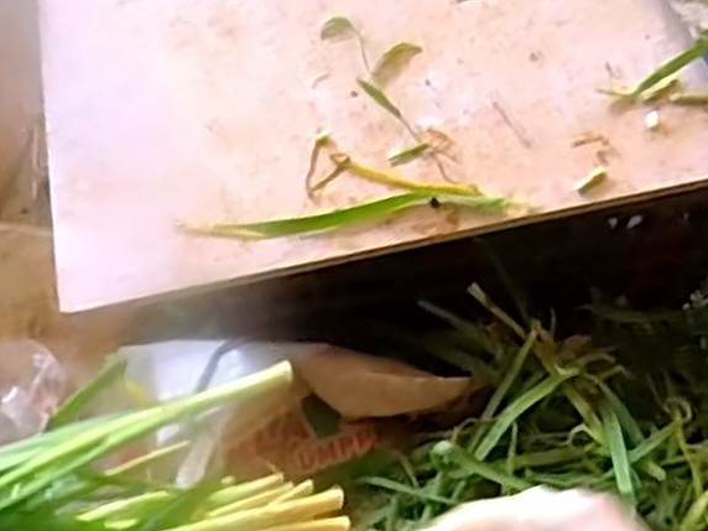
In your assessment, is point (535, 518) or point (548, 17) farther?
point (548, 17)

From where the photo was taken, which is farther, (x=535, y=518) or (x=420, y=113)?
(x=420, y=113)

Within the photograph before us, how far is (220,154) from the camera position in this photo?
73.1 cm

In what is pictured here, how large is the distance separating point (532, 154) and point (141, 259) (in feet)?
0.992

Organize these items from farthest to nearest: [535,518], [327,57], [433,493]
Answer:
[327,57] > [433,493] > [535,518]

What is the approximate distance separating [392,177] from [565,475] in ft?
0.823

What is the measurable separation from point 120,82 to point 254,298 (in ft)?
0.694

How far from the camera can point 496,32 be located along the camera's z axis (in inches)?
30.20

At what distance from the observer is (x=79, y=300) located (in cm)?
67.6

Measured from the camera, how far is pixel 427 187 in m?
0.698

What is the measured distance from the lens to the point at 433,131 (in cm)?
72.4

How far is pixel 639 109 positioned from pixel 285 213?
11.42 inches

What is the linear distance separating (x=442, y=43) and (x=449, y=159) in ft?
0.364

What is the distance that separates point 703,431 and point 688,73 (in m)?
0.300

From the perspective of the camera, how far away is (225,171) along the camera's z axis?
0.723 meters

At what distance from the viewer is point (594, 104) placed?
735 millimetres

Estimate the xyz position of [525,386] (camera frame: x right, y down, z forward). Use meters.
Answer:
(0.131, 0.092, 0.718)

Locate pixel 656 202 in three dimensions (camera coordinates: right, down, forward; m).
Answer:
(0.232, -0.048, 0.712)

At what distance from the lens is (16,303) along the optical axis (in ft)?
3.122

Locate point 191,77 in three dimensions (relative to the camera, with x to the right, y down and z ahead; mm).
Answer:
(-131, -152, 764)

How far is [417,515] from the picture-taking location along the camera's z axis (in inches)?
26.55

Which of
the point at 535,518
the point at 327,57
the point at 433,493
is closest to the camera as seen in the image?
the point at 535,518

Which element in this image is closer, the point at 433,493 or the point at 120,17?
the point at 433,493
